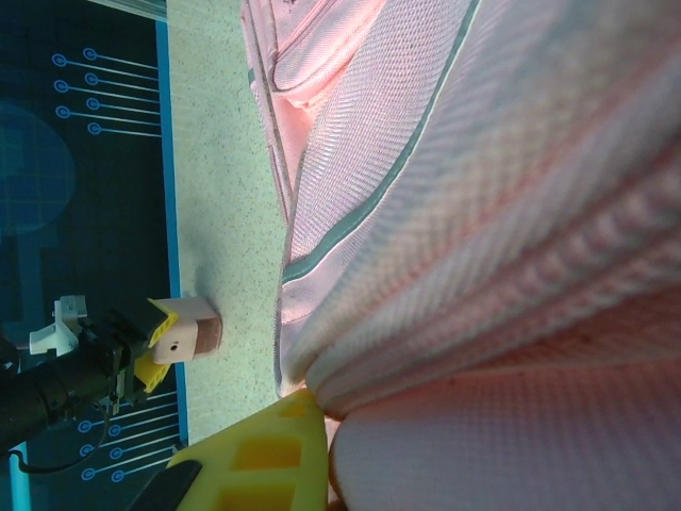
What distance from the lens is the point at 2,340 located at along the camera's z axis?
1.167 ft

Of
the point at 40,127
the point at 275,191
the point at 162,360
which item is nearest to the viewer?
the point at 275,191

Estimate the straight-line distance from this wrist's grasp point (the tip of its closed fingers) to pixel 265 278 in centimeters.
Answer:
34.0

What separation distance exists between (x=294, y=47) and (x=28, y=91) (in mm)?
551

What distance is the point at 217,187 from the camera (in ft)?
1.653

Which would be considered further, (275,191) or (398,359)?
(275,191)

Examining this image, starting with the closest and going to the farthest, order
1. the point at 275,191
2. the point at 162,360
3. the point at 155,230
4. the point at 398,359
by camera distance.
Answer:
the point at 398,359
the point at 275,191
the point at 162,360
the point at 155,230

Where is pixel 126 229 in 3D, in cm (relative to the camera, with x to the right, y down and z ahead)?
(-34.1, -4.8, 65.4)

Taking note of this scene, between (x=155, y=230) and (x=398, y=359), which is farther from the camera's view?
(x=155, y=230)

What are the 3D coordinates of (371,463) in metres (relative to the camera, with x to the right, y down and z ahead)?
(0.004, 0.030, 0.062)

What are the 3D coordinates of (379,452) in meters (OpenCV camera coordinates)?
(0.006, 0.030, 0.064)

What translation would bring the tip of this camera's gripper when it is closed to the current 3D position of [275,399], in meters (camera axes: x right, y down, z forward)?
(-0.070, 0.108, 0.331)

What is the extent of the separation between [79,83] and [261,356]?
19.78 inches

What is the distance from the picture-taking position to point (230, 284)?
490 mm

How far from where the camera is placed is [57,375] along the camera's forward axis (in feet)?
1.223

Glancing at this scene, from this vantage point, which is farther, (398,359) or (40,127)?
(40,127)

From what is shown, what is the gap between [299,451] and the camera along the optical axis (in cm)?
6.7

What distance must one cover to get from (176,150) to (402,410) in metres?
0.623

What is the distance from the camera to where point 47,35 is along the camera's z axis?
58.5 centimetres

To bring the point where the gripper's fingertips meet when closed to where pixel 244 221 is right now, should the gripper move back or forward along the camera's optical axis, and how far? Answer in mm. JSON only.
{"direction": "forward", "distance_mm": 361}

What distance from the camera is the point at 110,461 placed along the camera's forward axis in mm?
640

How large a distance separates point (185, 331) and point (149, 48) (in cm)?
48.7

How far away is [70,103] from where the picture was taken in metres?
0.603

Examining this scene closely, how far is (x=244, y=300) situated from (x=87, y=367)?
0.529 ft

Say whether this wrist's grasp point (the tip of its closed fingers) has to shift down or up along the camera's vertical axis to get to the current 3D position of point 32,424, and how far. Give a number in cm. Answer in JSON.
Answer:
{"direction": "down", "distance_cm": 10.4}

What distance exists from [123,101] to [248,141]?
0.346 m

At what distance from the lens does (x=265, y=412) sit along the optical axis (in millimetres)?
80
